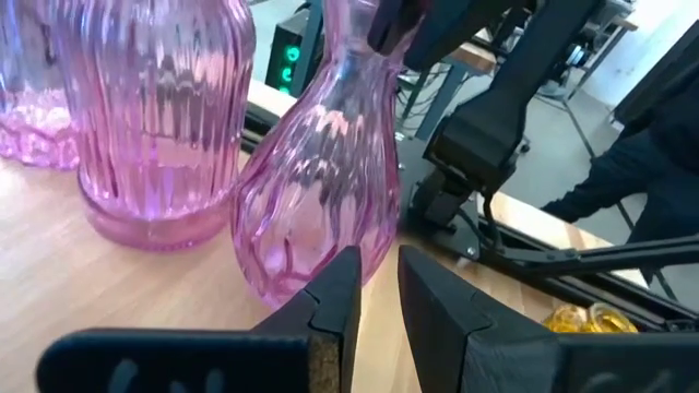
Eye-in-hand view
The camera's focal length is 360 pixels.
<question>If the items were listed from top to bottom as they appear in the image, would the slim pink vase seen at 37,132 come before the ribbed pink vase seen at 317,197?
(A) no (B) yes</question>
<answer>(B) yes</answer>
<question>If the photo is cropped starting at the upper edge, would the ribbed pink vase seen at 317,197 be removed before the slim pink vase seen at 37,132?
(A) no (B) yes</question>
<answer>(A) no</answer>
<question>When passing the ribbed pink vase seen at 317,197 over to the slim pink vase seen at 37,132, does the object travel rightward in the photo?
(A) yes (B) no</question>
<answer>(B) no</answer>
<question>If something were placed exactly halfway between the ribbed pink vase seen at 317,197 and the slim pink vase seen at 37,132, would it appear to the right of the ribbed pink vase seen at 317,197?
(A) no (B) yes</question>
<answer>(A) no</answer>
